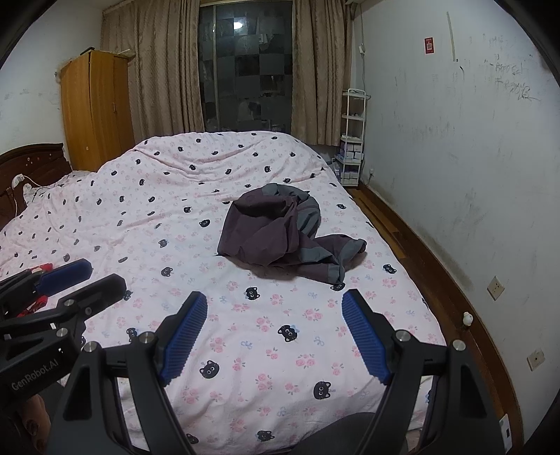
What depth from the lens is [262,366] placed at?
0.951ft

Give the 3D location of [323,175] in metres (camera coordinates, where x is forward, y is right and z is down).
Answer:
(0.927, 0.225, -0.273)

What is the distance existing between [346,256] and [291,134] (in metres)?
1.927

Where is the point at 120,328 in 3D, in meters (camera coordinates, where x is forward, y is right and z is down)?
(0.318, -0.302, 0.183)

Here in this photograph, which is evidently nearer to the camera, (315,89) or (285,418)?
(285,418)

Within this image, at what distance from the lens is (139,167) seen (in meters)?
0.848

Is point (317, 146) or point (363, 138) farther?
point (317, 146)

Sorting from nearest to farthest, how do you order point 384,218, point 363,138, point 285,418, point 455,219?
point 285,418
point 455,219
point 384,218
point 363,138

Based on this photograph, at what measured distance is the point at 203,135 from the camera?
3.239 ft

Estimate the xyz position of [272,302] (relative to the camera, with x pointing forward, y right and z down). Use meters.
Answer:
(0.398, -0.003, 0.126)

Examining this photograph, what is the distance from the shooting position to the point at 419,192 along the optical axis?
1.166 meters

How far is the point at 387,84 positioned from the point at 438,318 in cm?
167.9

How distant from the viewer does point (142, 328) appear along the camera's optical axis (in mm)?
329

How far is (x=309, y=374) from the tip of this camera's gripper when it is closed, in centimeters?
23.4

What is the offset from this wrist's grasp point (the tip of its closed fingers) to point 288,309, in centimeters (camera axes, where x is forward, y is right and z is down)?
(24.9, 2.6, 9.7)

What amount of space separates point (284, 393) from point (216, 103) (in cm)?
228.7

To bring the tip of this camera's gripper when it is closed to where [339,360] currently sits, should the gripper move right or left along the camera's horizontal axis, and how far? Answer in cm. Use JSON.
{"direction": "right", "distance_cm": 10.3}

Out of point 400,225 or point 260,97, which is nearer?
point 400,225

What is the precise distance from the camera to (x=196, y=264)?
0.490 m

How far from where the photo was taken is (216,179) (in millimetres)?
909

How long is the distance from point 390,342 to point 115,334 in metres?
0.451

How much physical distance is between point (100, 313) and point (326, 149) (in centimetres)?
223.0

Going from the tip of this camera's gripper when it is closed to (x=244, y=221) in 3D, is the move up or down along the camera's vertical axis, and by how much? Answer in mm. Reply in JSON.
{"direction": "up", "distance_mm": 72}

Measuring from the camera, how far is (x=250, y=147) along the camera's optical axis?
3.166 feet

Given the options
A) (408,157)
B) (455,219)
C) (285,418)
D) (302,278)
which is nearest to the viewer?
(285,418)

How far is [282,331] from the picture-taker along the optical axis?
338 millimetres

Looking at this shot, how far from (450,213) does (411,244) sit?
0.422 meters
